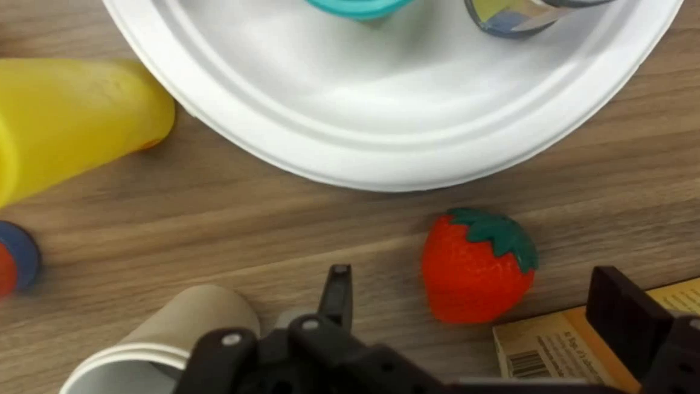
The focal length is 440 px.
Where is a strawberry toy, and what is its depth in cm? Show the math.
Position in the image: (479, 257)
Endpoints: (421, 265), (537, 265)
Apparent size = 537 - 421 = 116 px
Real size ≈ 4.5 cm
Distance = focal length · real size / apparent size = 440 · 4.5 / 116 = 17.1 cm
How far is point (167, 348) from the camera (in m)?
0.148
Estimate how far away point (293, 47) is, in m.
0.173
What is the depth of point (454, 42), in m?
0.173
